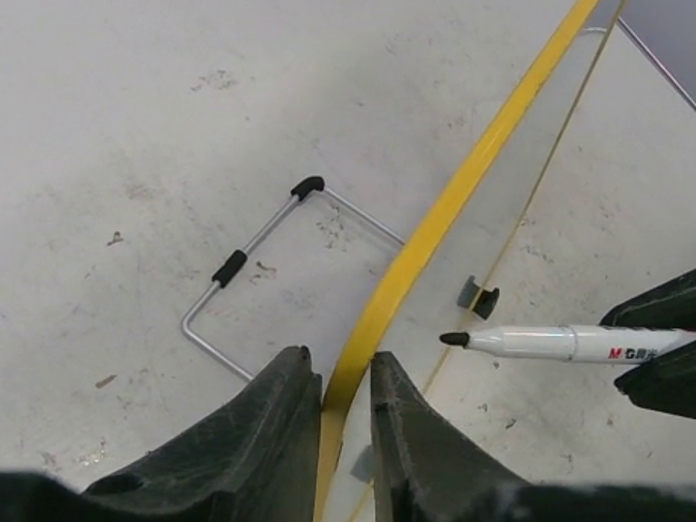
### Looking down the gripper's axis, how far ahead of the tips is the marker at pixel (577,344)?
around 0.5 inches

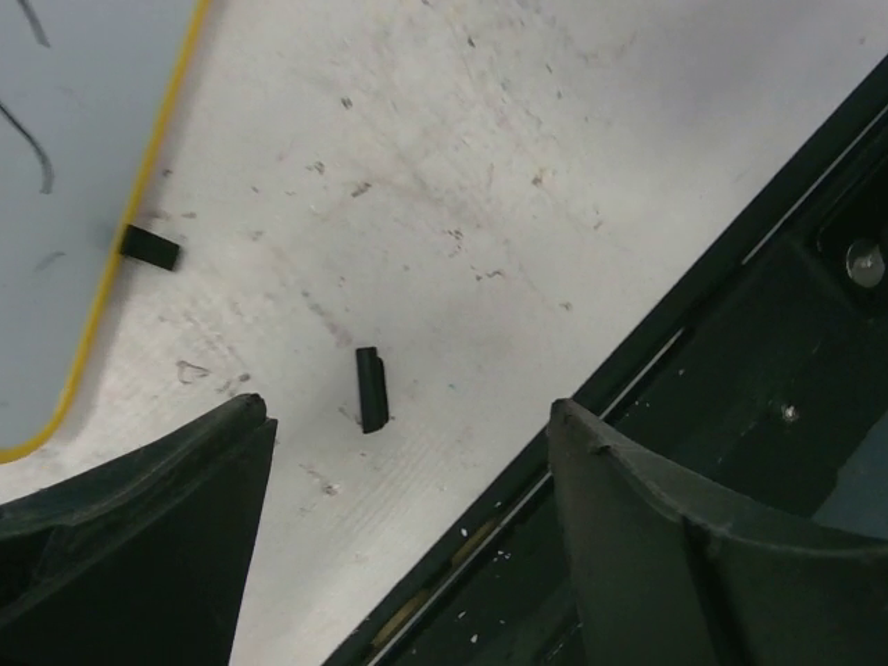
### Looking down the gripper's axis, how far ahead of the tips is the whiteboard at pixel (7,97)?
around 4.0 inches

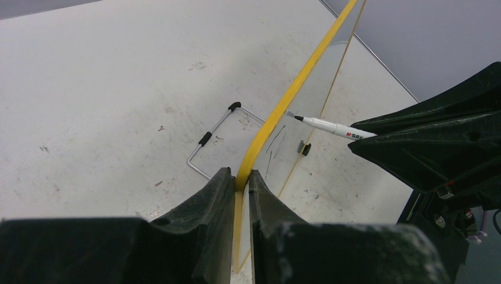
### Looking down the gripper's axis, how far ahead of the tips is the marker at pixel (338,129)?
around 2.5 inches

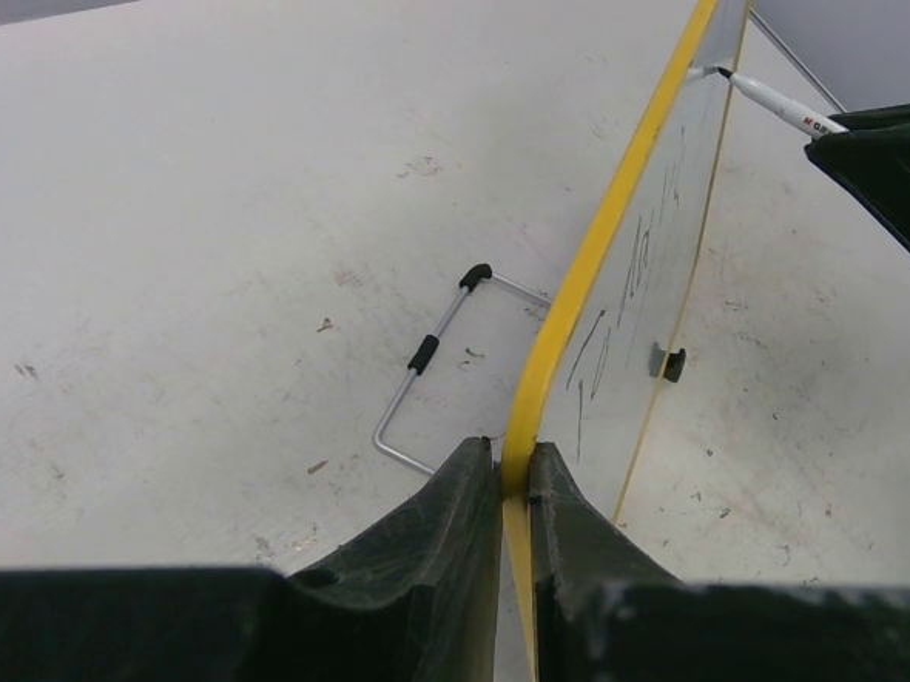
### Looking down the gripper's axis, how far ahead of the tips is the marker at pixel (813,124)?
around 8.2 inches

